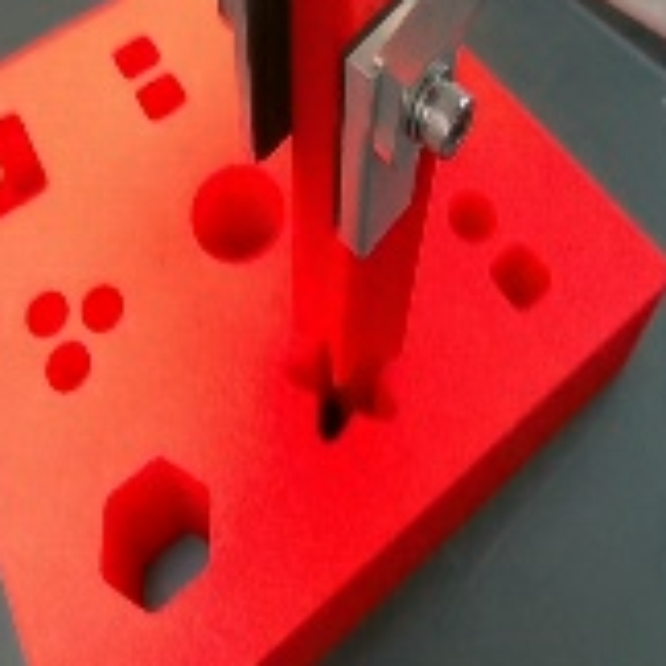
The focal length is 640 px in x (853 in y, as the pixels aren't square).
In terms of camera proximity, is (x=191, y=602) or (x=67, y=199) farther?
(x=67, y=199)

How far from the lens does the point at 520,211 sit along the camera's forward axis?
0.789 ft

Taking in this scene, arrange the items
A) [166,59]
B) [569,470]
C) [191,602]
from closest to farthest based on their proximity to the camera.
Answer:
[191,602]
[569,470]
[166,59]

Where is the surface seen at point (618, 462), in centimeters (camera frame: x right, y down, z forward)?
(10.9, 3.7, 25.3)

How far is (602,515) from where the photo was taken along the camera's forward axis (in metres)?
0.244

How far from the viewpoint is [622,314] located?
22.3cm

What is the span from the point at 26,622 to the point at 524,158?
8.24 inches

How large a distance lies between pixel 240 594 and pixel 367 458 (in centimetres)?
4.9

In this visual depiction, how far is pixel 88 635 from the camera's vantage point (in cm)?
17.7

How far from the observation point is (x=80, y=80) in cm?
26.9

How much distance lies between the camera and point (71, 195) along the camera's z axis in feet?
0.796

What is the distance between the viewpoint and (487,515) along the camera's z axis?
9.59 inches

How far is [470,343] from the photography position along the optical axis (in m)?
0.218

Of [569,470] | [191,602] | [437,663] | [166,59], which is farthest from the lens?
[166,59]

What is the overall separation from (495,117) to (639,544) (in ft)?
0.433

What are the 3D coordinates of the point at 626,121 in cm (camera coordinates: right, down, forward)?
(14.7, -8.0, 32.8)

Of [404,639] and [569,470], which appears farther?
[569,470]

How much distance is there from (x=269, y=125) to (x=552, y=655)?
0.542 feet

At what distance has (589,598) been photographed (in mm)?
232

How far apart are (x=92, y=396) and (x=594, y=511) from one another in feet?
0.599

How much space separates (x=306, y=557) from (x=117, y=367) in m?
0.080

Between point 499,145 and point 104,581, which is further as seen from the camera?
point 499,145

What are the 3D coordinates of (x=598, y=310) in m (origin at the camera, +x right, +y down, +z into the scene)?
(0.089, -0.006, 0.223)
